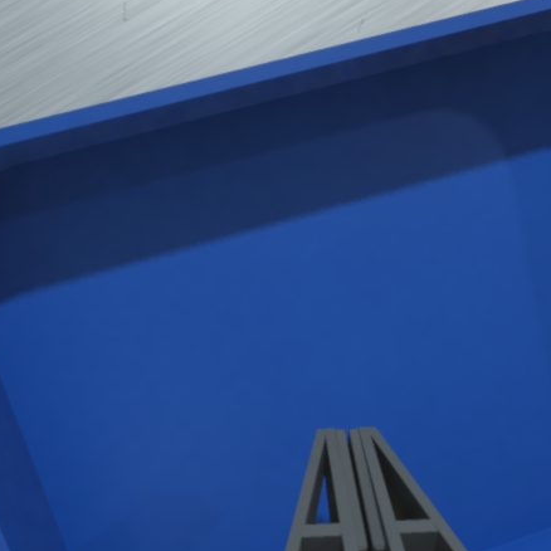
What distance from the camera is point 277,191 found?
11.1cm

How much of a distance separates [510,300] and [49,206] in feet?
0.381

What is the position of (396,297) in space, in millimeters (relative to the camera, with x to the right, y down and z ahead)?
(31, 6, 118)

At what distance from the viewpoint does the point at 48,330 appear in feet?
0.358

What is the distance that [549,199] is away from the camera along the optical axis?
11.9 centimetres

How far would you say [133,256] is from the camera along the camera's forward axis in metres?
0.109

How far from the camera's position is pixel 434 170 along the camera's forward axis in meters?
0.115

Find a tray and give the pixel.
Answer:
[297, 305]

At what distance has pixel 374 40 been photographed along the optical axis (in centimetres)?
9.0

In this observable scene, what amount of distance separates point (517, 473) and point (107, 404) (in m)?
0.112

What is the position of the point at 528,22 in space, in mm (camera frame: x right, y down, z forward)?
(55, -55, 100)

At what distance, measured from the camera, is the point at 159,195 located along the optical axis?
0.354 feet

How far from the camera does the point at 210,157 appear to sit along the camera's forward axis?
10.8 cm

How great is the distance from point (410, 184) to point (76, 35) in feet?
0.278

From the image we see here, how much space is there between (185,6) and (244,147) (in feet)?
0.112
